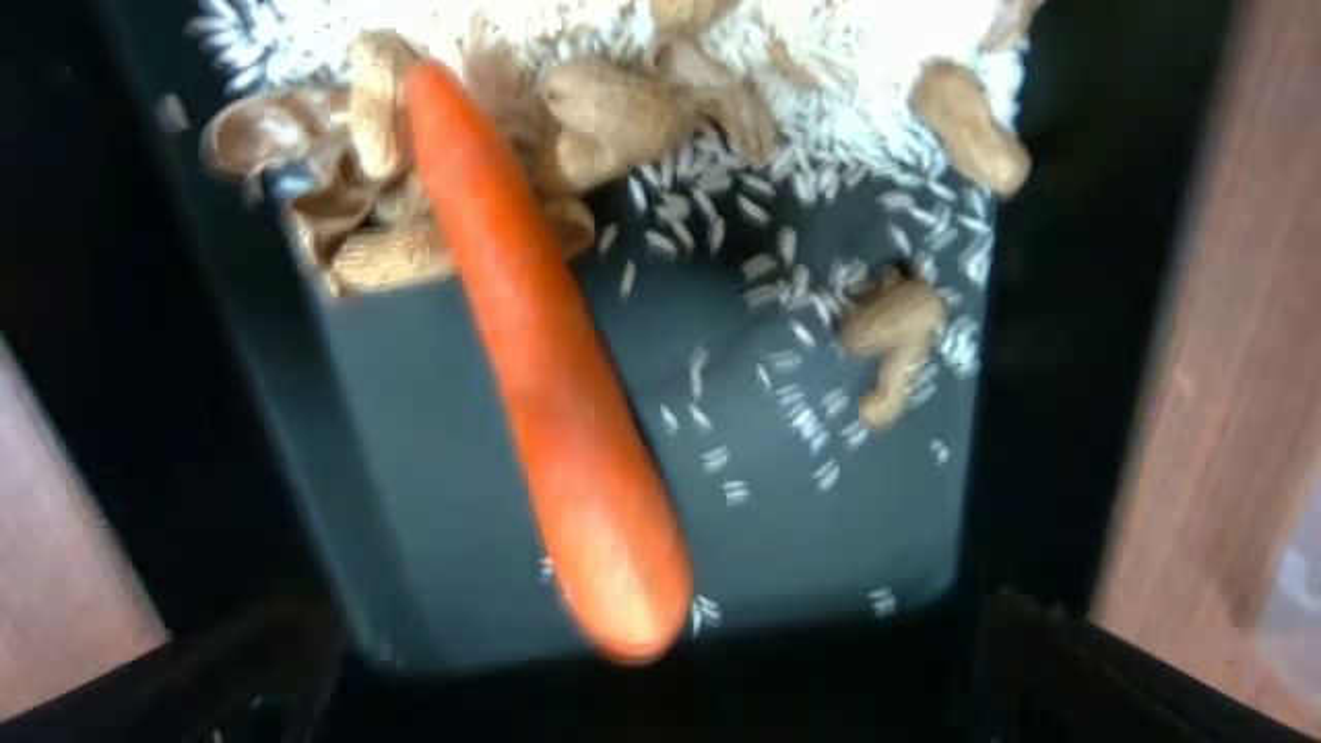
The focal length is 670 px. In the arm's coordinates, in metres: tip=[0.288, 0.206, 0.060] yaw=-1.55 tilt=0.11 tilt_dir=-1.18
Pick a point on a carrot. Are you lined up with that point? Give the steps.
Carrot: at (603, 512)
Going straight down, the gripper lands at: (639, 470)
Error right in the picture ~ -0.006 m
Error up in the picture ~ -0.007 m
Picture right, in the arm's axes = (cos(yaw), sin(yaw)) = (cos(-1.55), sin(-1.55)) = (0.021, -1.000)
Picture up, in the arm's axes = (-sin(yaw), cos(yaw)) = (1.000, 0.021)
Move = error right * picture right + error up * picture up = -0.006 * (0.021, -1.000) + (-0.007) * (1.000, 0.021) = (-0.007, 0.006) m
New position = tip + move = (0.288, 0.206) + (-0.007, 0.006) = (0.281, 0.212) m
Distance to move = sqrt((-0.007)**2 + 0.006**2) = 0.009 m
Lined up (within 0.02 m)? 0.009 < 0.02, so yes
